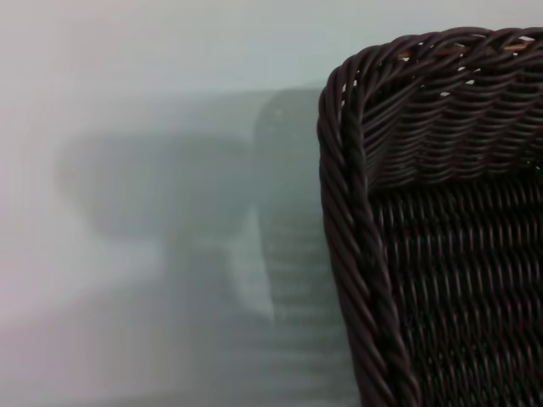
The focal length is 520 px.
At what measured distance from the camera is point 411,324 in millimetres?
317

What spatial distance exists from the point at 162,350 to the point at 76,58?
0.20 meters

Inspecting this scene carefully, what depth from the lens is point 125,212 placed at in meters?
0.32

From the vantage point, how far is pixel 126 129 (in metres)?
0.34

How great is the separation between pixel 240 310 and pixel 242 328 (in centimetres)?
1.1

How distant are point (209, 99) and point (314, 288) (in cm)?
14.7

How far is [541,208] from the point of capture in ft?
1.18

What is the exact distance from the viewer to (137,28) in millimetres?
368

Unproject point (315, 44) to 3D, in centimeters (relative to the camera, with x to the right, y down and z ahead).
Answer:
(3.7, -12.1, 38.8)

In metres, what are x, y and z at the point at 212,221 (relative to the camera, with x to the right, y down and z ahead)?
(-0.034, 0.010, 0.330)

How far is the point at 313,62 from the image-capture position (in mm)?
383

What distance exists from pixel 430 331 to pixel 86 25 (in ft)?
1.00

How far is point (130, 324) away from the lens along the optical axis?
30.2 cm

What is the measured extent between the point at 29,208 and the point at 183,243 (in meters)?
0.09

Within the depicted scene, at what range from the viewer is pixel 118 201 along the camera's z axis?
32.4cm

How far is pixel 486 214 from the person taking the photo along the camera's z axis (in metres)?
0.35

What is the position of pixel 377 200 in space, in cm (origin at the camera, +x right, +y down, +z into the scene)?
(7.3, -0.3, 33.9)

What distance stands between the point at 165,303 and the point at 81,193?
0.09 m
